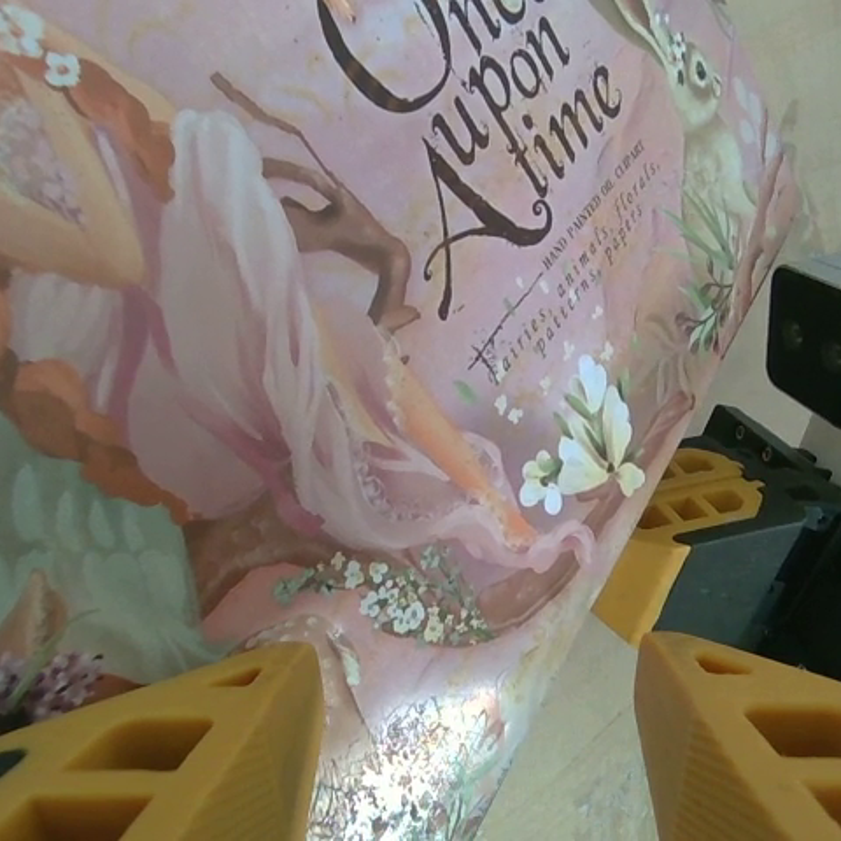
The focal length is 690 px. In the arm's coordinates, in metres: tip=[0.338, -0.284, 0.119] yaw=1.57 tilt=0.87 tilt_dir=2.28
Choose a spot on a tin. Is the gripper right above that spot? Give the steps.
Tin: at (351, 351)
Going straight down, the gripper lands at: (384, 636)
Error right in the picture ≈ -0.007 m
Error up in the picture ≈ 0.045 m
Picture right, in the arm's axes = (cos(yaw), sin(yaw)) = (cos(1.57), sin(1.57)) = (0.001, 1.000)
Picture up, in the arm's axes = (-sin(yaw), cos(yaw)) = (-1.000, 0.001)
Move = error right * picture right + error up * picture up = -0.007 * (0.001, 1.000) + 0.045 * (-1.000, 0.001) = (-0.045, -0.007) m
New position = tip + move = (0.338, -0.284) + (-0.045, -0.007) = (0.293, -0.291) m
Length of the move = sqrt((-0.045)^2 + (-0.007)^2) = 0.046 m
Lined up (within 0.02 m)? 0.046 >= 0.02, so no
